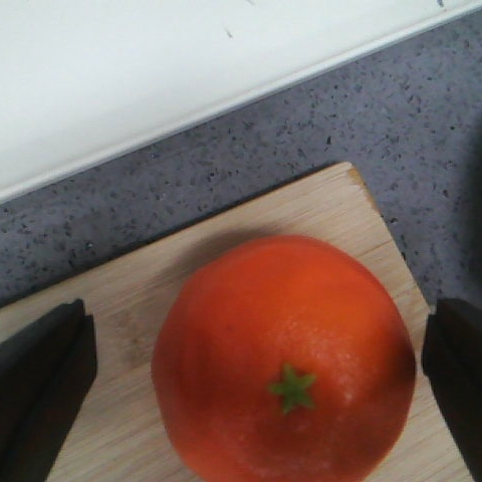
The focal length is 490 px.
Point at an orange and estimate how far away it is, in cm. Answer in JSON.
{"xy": [283, 367], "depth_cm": 11.0}
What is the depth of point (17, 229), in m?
0.17
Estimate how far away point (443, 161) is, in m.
0.21
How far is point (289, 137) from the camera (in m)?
0.20
